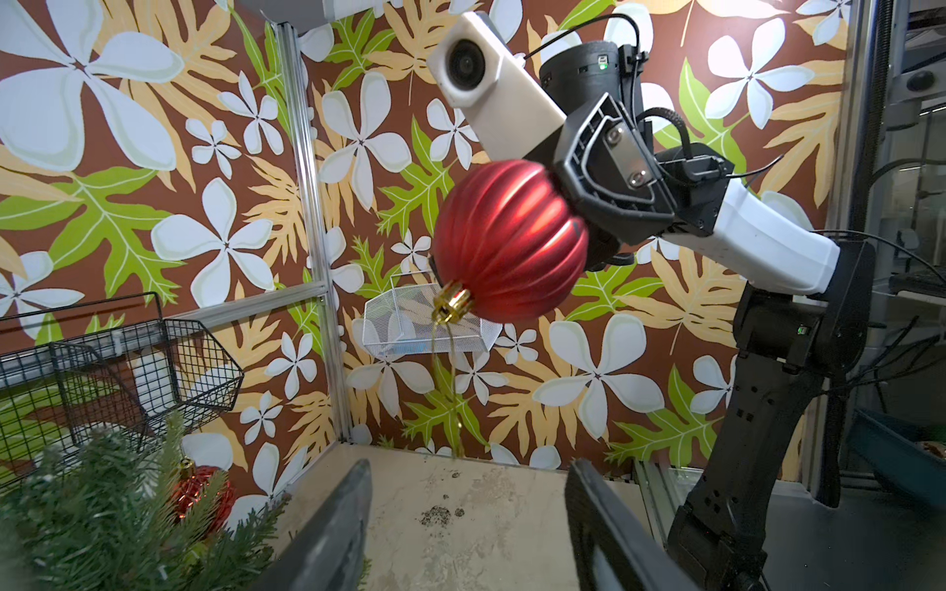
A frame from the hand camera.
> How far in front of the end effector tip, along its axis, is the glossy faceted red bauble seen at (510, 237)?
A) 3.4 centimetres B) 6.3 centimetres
A
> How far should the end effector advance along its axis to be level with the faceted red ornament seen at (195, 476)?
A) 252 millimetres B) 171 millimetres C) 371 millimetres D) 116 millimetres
D
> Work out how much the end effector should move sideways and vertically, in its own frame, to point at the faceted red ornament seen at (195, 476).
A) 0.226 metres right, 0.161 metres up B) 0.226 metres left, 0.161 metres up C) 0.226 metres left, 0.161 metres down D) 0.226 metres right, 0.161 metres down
C
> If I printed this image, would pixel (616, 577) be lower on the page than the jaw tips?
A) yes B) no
A
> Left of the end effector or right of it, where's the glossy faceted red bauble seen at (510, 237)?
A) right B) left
A
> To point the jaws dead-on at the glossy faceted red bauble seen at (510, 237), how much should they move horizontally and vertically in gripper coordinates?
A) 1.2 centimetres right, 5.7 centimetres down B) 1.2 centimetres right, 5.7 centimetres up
B
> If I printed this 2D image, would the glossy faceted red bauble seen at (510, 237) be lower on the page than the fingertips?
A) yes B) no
B
